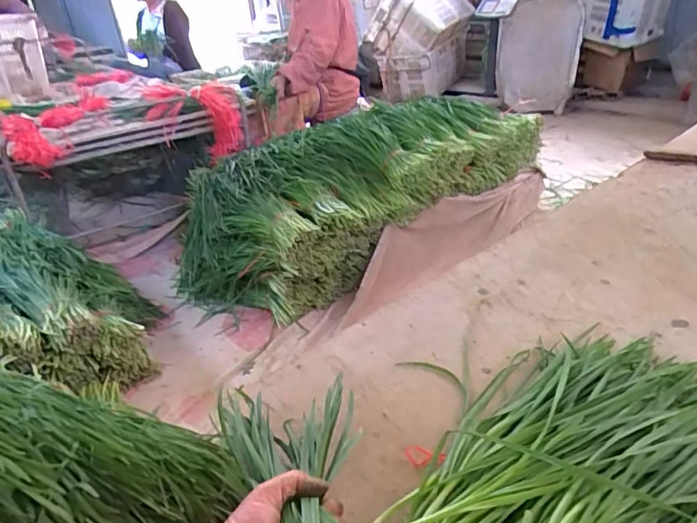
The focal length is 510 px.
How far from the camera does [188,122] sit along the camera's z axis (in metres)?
1.76

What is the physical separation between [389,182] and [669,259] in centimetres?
79.6

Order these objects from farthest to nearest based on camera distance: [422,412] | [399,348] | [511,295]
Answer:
[511,295], [399,348], [422,412]

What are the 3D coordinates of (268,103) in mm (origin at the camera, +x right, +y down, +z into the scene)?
(-298, -585, 1906)

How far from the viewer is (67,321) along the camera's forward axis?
1071 mm

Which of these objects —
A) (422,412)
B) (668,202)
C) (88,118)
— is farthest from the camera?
(88,118)

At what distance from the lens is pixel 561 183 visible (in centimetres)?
209.8

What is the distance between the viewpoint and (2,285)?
1.14 meters

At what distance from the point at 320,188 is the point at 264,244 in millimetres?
220

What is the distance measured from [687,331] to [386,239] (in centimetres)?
90.1

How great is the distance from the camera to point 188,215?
6.035 ft

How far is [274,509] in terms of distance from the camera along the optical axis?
0.35 m

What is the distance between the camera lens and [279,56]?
2.15 m

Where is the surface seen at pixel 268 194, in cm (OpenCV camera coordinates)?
(-22.6, -19.1, 145.6)

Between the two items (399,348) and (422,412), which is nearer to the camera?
(422,412)

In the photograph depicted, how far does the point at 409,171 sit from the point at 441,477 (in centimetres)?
110.2

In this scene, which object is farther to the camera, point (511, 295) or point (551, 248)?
point (551, 248)

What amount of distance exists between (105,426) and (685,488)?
2.389ft

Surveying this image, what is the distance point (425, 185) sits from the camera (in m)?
1.45

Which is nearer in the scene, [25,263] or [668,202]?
[668,202]

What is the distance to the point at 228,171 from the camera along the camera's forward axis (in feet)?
5.16

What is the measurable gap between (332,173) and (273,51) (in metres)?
1.04

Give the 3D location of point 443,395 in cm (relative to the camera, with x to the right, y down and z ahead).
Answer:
(11.0, 15.4, 59.1)
